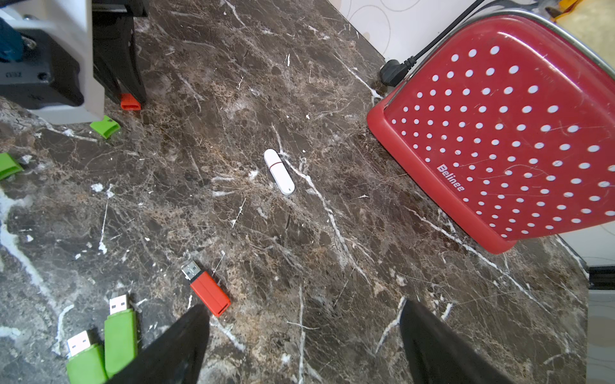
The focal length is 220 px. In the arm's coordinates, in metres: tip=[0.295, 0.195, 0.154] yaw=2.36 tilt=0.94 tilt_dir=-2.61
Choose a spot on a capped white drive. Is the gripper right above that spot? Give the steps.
Capped white drive: at (278, 172)
Where the gripper would land: (263, 303)
Gap right in the picture ≈ 0.005 m
Gap up in the picture ≈ 0.136 m
Picture right, in the arm's axes = (cos(yaw), sin(yaw)) = (cos(2.36), sin(2.36)) = (-0.710, 0.704)
Picture up, in the arm's axes = (-sin(yaw), cos(yaw)) = (-0.704, -0.710)
Move = gap right · picture right + gap up · picture up = 0.005 · (-0.710, 0.704) + 0.136 · (-0.704, -0.710) = (-0.099, -0.093) m
Target = tip + move = (0.295, 0.195) + (-0.099, -0.093) = (0.196, 0.102) m
Length of the move = √((-0.099)² + (-0.093)²) = 0.136 m
Lined up (within 0.02 m)? 0.136 ≥ 0.02, so no
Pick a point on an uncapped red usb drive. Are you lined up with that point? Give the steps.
Uncapped red usb drive: at (208, 289)
Where the gripper would land: (263, 303)
Gap right in the picture ≈ -0.053 m
Gap up in the picture ≈ 0.011 m
Picture right, in the arm's axes = (cos(yaw), sin(yaw)) = (cos(2.36), sin(2.36)) = (-0.710, 0.704)
Picture up, in the arm's axes = (-sin(yaw), cos(yaw)) = (-0.704, -0.710)
Move = gap right · picture right + gap up · picture up = -0.053 · (-0.710, 0.704) + 0.011 · (-0.704, -0.710) = (0.030, -0.045) m
Target = tip + move = (0.295, 0.195) + (0.030, -0.045) = (0.325, 0.150) m
Length of the move = √(0.030² + (-0.045)²) = 0.054 m
Lined up (within 0.02 m)? 0.054 ≥ 0.02, so no
